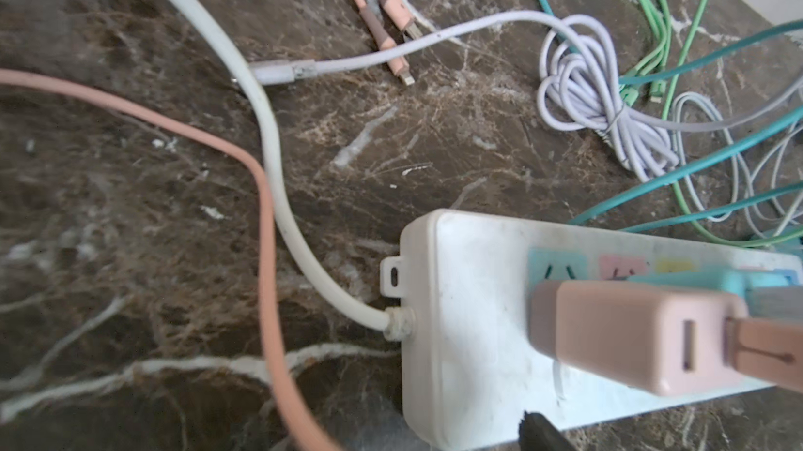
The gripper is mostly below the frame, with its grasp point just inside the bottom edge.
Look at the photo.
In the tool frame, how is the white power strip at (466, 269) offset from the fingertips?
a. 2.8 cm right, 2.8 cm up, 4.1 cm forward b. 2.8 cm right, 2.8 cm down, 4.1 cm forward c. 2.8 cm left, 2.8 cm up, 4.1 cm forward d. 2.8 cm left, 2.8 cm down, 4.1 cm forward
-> a
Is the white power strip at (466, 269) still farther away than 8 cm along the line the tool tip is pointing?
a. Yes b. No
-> b
